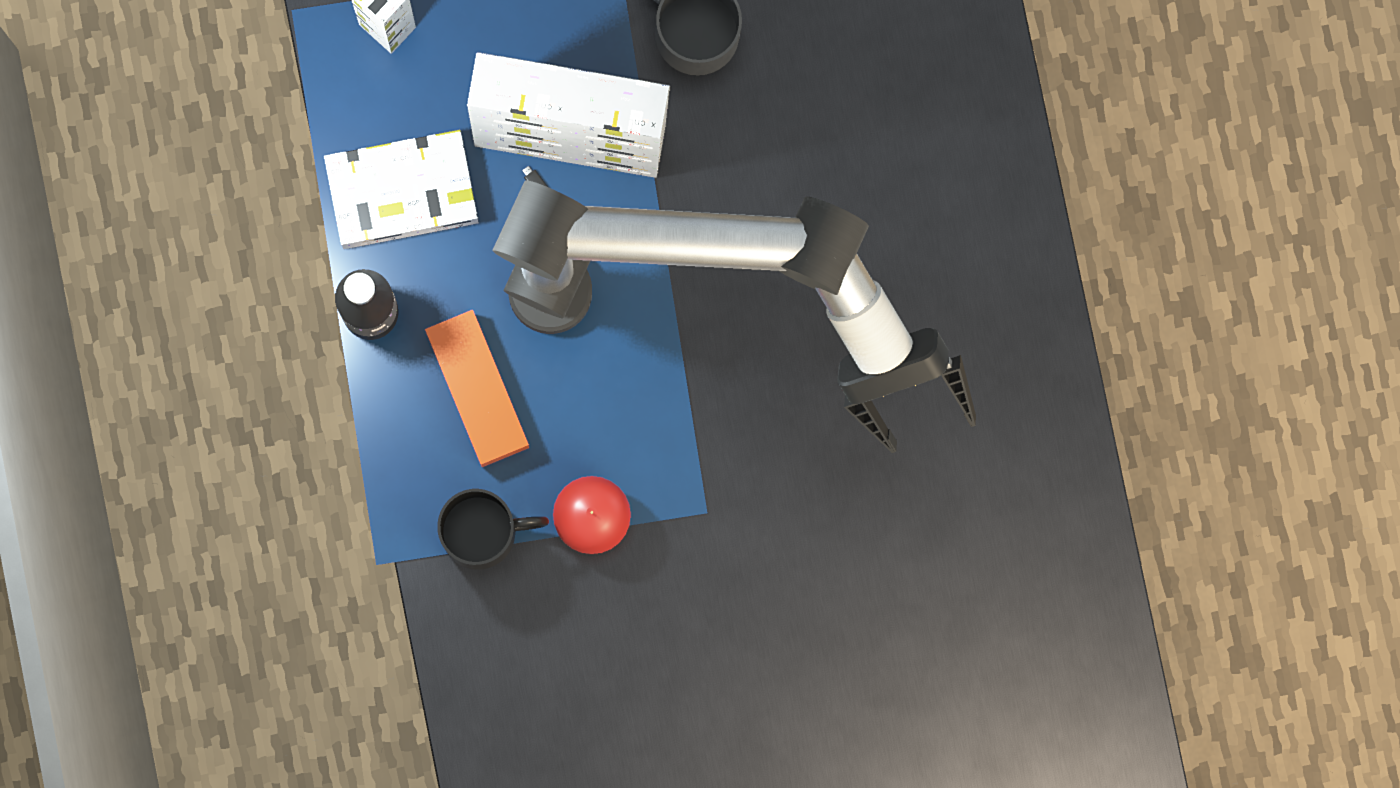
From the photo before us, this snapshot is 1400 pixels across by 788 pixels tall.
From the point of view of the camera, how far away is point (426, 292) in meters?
4.81

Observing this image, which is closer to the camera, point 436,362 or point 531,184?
point 531,184

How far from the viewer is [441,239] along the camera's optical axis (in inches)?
189.62

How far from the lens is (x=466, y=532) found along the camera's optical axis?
4786 mm

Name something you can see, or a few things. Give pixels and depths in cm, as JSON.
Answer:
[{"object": "block", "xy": [477, 388], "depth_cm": 476.1}, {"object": "box", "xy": [401, 189], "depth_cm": 477.6}]

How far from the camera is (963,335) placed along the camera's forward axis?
4823 mm

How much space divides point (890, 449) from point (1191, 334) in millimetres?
1129

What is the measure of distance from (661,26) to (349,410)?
876 millimetres

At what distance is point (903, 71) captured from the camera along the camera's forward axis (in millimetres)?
4846

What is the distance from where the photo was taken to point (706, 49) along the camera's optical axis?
190.52 inches

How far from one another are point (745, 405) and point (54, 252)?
1085 millimetres

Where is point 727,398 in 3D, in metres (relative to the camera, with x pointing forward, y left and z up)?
(4.811, -0.029, -0.005)

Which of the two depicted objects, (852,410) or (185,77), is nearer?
(852,410)

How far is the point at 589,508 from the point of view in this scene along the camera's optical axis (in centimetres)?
471.9

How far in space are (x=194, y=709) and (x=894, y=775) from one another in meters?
1.07

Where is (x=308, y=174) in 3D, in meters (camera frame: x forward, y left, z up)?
(5.533, 0.480, 0.269)

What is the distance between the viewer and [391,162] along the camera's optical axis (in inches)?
188.11
